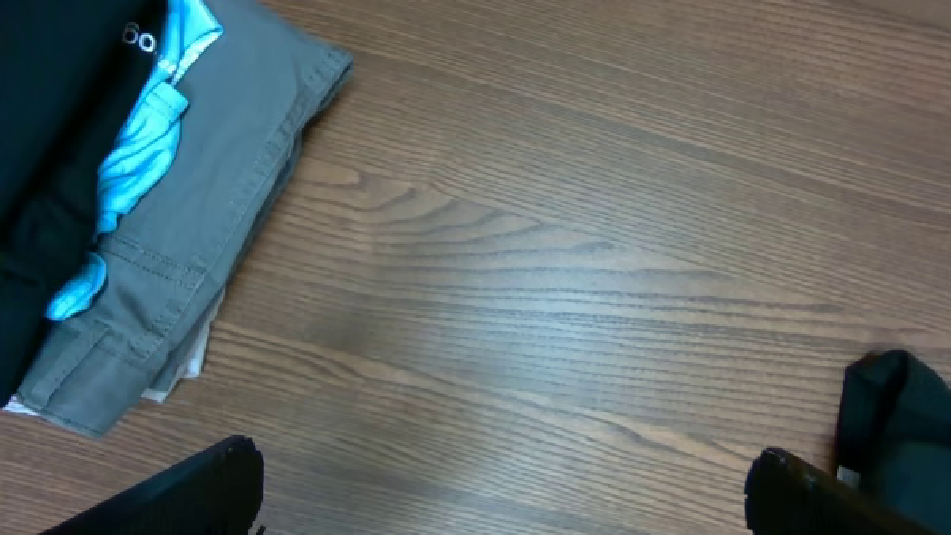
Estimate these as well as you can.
For a robot that picked up the black garment at [97, 70], which way would it carry it to reach the black fabric at [923, 439], left or right in the frame?
[a] left
[b] right
b
To drag the black fabric at [923, 439] across to the black garment at [97, 70], does it go up or down in the image?
[a] down
[b] up
b
